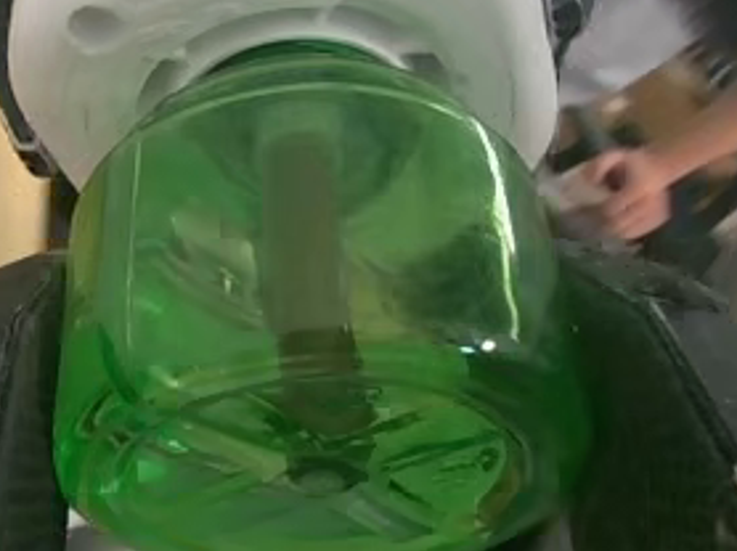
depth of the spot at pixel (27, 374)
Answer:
7.4 cm
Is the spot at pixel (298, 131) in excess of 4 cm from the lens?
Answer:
yes
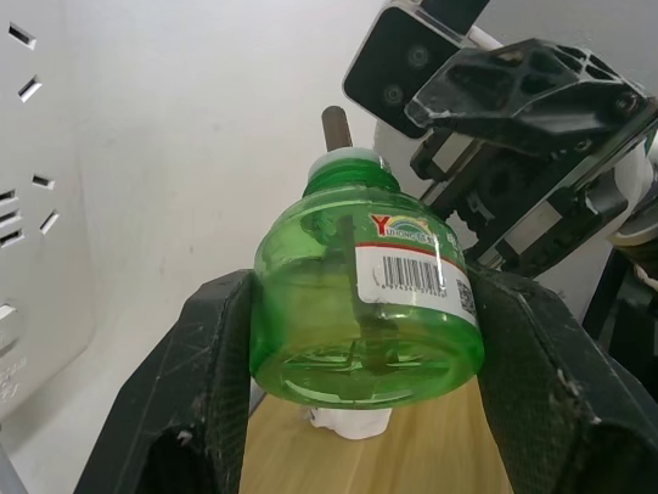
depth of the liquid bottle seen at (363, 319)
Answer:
7.6 cm
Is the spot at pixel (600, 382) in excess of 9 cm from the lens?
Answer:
no
